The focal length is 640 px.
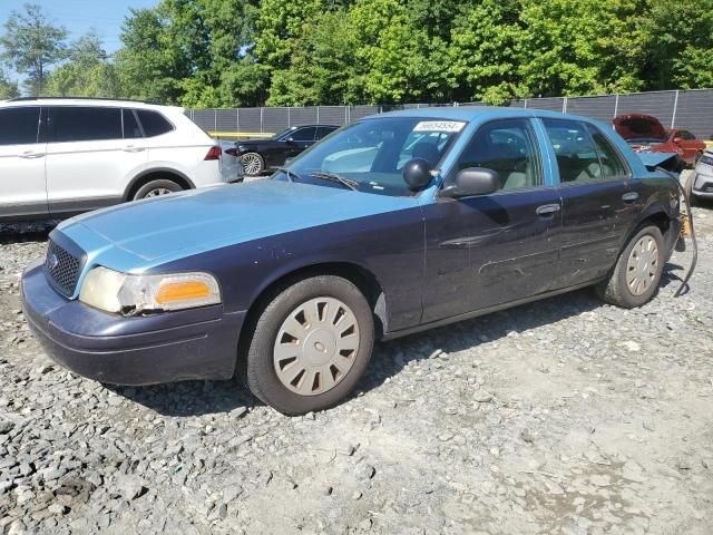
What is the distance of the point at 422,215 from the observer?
3611 mm

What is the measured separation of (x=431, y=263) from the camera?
3672 mm

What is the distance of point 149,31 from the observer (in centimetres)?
5606

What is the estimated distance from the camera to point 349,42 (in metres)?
39.1

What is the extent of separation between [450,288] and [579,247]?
1.29 metres

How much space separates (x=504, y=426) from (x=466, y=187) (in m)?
1.32

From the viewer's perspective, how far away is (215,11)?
167ft

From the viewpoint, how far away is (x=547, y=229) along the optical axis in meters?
4.24

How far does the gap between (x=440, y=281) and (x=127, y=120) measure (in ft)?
17.6

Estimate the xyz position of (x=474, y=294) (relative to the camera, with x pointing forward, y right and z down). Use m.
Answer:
(3.94, 0.73, 0.17)

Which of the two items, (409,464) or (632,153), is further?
(632,153)

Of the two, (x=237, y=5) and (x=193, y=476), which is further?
(x=237, y=5)

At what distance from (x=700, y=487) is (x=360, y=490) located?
153cm

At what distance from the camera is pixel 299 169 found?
437 centimetres

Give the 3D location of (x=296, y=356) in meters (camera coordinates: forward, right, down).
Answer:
(3.27, -0.31, 0.46)

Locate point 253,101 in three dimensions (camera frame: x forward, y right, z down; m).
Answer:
(50.03, -8.12, -13.03)

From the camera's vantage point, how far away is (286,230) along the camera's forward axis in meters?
3.18

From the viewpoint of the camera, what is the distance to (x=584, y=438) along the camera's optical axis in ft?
10.7

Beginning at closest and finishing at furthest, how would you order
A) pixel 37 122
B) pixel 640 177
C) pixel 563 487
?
pixel 563 487 < pixel 640 177 < pixel 37 122

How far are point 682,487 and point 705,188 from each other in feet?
29.2

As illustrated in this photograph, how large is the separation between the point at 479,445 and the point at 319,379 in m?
0.89

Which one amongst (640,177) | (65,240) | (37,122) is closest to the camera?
(65,240)

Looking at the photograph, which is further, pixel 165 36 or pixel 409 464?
pixel 165 36
